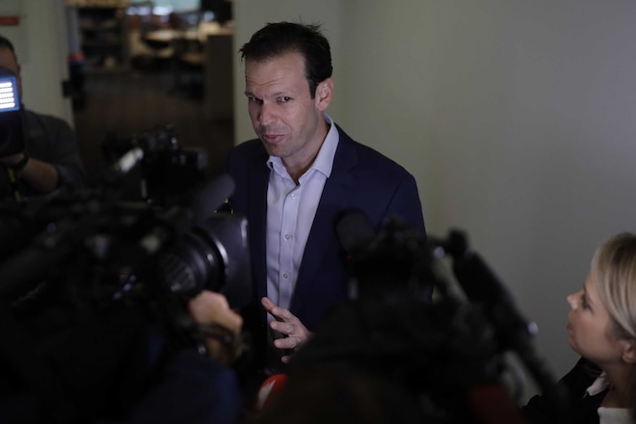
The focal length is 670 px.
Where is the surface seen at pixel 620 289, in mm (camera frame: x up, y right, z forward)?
(-120, 463, 1055)

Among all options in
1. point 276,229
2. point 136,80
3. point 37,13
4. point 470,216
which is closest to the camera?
point 276,229

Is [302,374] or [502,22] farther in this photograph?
[502,22]

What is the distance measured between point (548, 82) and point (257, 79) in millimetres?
879

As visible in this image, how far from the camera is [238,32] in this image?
3.73 metres

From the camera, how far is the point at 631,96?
162 centimetres

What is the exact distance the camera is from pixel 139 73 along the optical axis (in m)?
10.8

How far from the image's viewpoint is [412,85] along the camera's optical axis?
2877 millimetres

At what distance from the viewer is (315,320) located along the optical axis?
1557 millimetres

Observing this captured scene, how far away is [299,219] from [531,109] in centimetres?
85

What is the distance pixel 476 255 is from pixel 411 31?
231 centimetres

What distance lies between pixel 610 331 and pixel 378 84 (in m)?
2.37

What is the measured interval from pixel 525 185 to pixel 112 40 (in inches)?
402

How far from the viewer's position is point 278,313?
141 centimetres

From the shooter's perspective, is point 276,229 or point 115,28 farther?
point 115,28

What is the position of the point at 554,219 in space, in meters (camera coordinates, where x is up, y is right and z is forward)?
(-0.02, 0.66, 1.92)

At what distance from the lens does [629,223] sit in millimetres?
1629

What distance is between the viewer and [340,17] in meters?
3.80

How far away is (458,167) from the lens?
8.33 feet

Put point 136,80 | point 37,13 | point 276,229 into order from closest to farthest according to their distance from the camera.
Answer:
1. point 276,229
2. point 37,13
3. point 136,80

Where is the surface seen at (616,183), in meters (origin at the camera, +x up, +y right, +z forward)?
(0.07, 0.72, 1.66)

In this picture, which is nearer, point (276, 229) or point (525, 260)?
point (276, 229)

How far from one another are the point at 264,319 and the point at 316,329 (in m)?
0.89
